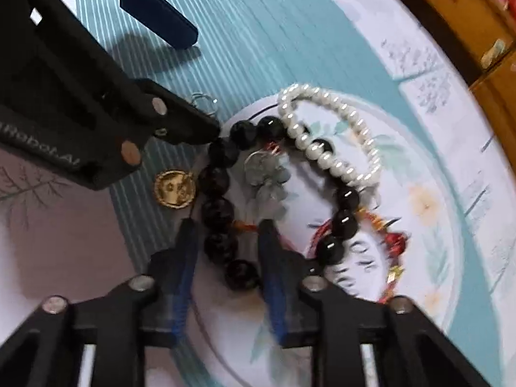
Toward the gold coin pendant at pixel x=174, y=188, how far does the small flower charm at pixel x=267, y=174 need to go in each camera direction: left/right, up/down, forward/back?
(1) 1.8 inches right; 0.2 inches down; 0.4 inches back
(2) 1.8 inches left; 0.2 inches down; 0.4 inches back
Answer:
2
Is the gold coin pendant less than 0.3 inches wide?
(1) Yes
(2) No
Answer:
2
